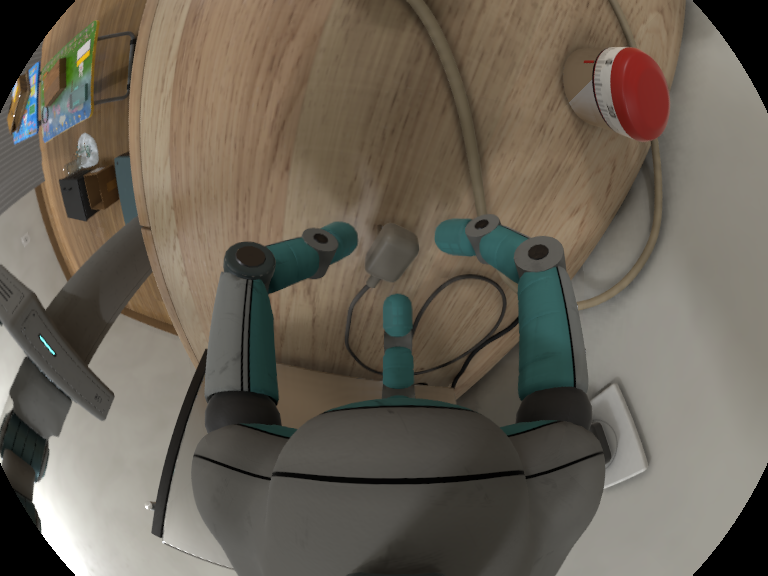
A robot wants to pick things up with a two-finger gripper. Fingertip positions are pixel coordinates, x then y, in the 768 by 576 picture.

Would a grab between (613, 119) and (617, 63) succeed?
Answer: No

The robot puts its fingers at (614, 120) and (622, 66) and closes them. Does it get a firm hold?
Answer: No

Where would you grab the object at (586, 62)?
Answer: [[608, 32], [618, 147]]

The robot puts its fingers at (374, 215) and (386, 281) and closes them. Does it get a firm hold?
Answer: No

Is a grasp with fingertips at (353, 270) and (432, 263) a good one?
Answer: No

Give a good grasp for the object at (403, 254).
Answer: [[343, 219], [430, 257]]

